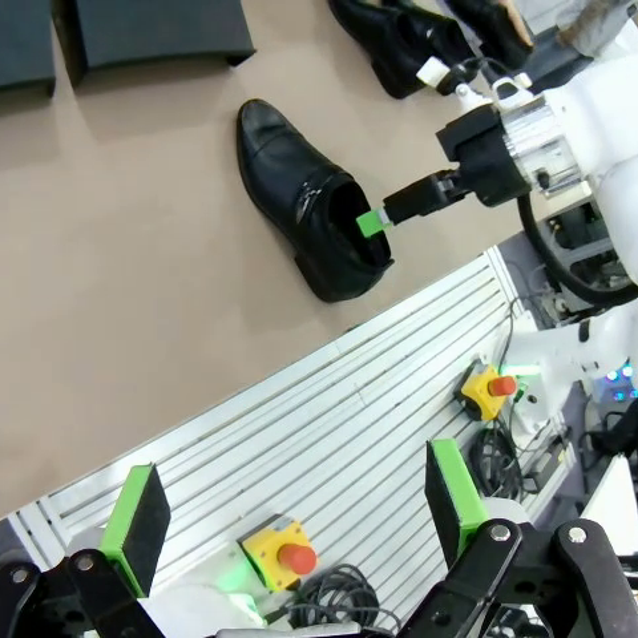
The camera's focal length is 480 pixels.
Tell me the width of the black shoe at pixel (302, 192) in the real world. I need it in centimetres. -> 10.2
